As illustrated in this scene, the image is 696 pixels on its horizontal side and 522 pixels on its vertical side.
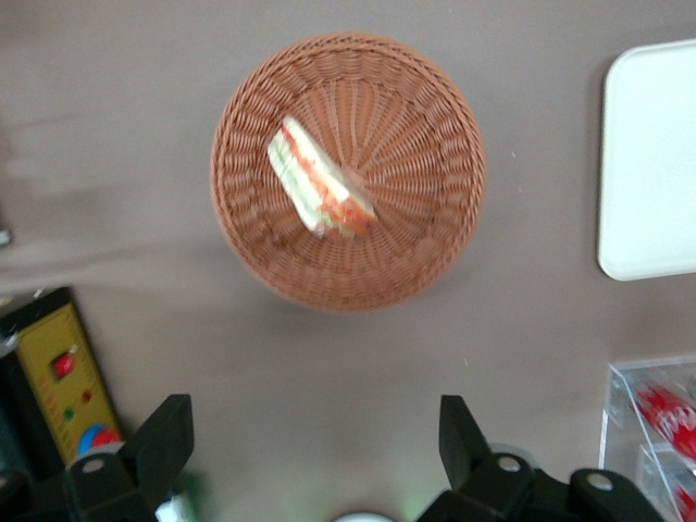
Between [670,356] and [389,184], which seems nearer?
[389,184]

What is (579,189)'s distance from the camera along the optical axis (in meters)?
0.505

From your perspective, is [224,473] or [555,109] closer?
[555,109]

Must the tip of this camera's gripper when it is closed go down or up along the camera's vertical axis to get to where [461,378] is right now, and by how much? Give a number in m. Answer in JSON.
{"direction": "down", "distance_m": 0.102}

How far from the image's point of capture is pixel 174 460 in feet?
0.438

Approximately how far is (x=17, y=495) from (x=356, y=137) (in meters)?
0.436

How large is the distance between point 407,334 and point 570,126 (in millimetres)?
318

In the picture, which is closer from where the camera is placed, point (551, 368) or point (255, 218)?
point (255, 218)

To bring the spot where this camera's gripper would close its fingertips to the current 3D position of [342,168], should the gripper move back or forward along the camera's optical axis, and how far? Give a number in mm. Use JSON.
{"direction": "forward", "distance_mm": 320}

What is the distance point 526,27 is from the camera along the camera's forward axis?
45.6 centimetres

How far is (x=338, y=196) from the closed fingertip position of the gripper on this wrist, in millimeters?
301

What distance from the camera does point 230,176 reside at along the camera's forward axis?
0.459 metres

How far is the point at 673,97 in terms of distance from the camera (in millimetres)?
473

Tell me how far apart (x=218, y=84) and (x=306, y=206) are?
17.7 cm

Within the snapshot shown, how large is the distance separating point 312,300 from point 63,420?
0.324 metres

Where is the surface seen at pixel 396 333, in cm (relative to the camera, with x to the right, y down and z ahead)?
(6.0, 8.8, 55.9)

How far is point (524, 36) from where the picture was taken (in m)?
0.458

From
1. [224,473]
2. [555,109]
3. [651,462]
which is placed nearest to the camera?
[555,109]

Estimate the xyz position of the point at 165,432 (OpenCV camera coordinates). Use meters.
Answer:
(-0.056, 0.050, 0.127)

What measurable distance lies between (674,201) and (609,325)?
17.1 centimetres

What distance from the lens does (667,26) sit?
0.455 meters

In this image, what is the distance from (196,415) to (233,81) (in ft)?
1.467

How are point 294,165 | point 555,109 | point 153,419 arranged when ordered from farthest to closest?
point 555,109 → point 294,165 → point 153,419

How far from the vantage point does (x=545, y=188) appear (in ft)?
1.655

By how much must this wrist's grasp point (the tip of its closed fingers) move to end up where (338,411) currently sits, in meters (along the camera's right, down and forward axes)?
(-0.005, 0.152, 0.430)

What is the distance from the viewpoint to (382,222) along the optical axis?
50.2cm

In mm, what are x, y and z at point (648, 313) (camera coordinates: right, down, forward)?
(391, 62, 550)
